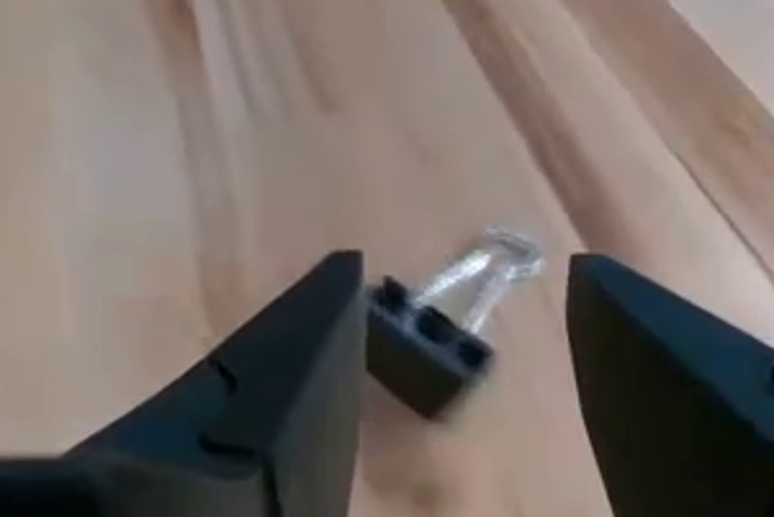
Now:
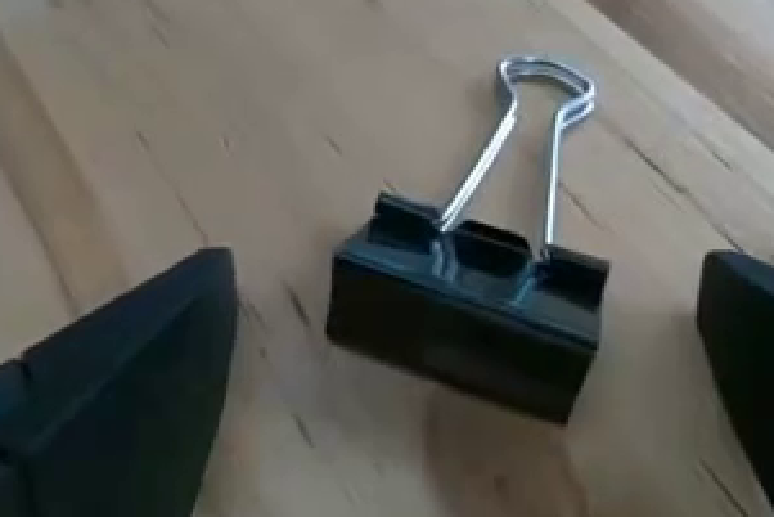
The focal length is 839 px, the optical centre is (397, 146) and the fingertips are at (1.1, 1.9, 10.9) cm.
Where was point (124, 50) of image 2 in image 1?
[282, 158]
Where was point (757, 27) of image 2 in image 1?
[670, 259]
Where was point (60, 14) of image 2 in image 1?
[256, 131]
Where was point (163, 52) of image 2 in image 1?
[304, 169]
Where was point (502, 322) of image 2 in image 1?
[431, 363]
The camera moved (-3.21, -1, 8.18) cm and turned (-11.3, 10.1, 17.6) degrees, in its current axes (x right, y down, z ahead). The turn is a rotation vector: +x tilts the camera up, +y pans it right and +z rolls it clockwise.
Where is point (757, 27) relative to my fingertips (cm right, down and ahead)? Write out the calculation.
Match in image 1: (670, 259)
Lens distortion: small
With the camera's turn undone = (670, 259) rotated by (11.3, -10.1, -17.6) degrees = (511, 31)
Disparity in x = 511 − 757 = -246 px
Pixels from centre = 511 − 397 = 114 px
Depth = (focal length × move right − pixels from centre × move ahead) / disparity = (839 × (-3.21) − 114 × 8.18) / (-246) = (-2693.19 − 932.52) / (-246) = -3625.71 / (-246) = 14.7 cm
Right of the camera = (x − centre x) × depth / focal length = (757 − 397) × 14.7 / 839 = 6.3 cm
Down from the camera = (y − centre y) × depth / focal length = (27 − 146) × 14.7 / 839 = -2.1 cm
From the fingertips = (right, down, depth) − fingertips = (6.3, -2.1, 14.7) − (1.1, 1.9, 10.9) = (5.2, -4.0, 3.8) cm
If I closed now, would that point be between the fingertips? no
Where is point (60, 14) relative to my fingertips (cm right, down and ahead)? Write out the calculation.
Match in image 1: (256, 131)
Lens distortion: small, but the parallax is too slight for a reliable depth
Depth ≈ 14.3 cm
Right of the camera = (x − centre x) × depth / focal length = (60 − 397) × 14.3 / 839 = -5.7 cm
Down from the camera = (y − centre y) × depth / focal length = (14 − 146) × 14.3 / 839 = -2.2 cm
From the fingertips = (right, down, depth) − fingertips = (-5.7, -2.2, 14.3) − (1.1, 1.9, 10.9) = (-6.8, -4.1, 3.4) cm
If I closed now, would that point be between the fingertips? no
